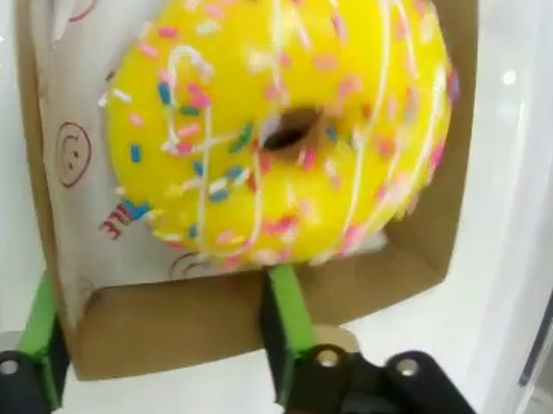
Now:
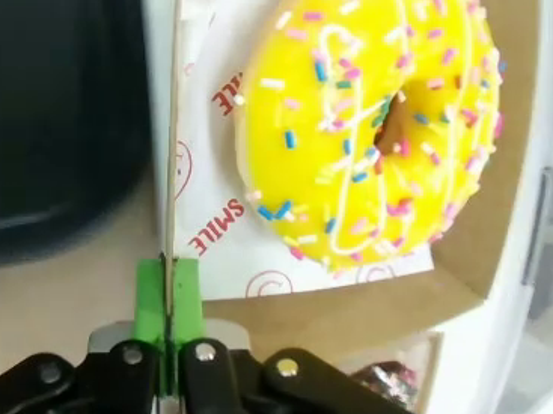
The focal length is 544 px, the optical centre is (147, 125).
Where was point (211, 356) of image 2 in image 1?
on the gripper
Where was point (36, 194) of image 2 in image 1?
out of view
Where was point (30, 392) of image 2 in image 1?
on the gripper
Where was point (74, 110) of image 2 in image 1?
out of view
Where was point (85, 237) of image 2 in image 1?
out of view
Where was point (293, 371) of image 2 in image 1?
on the gripper
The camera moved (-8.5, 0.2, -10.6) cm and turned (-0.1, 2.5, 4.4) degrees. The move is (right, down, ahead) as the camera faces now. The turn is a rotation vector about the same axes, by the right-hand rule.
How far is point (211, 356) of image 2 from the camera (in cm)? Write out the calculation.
Match in image 1: it moves with the camera, so can't triangulate
Estimated depth ≈ 9.5 cm
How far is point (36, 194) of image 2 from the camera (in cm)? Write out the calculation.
Match in image 1: out of view, so can't triangulate
Estimated depth ≈ 23.7 cm
